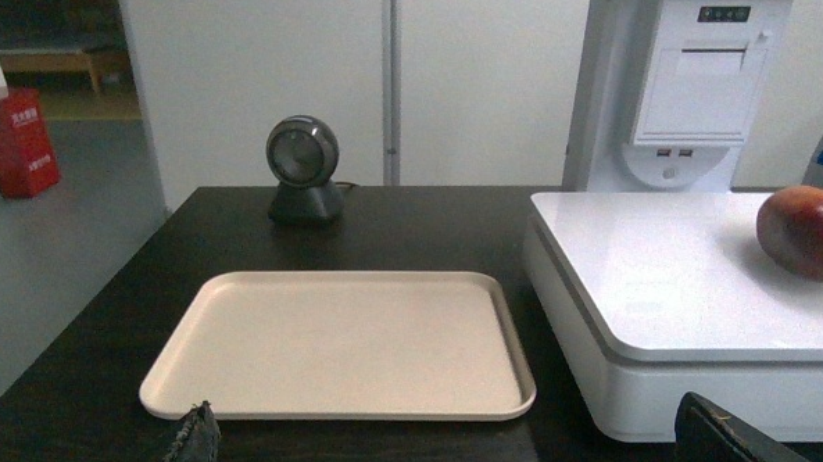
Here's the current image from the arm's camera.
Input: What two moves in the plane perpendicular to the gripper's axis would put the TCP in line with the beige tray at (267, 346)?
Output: left 0.118 metres / down 0.213 metres
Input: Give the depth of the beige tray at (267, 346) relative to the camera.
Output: 0.494 metres
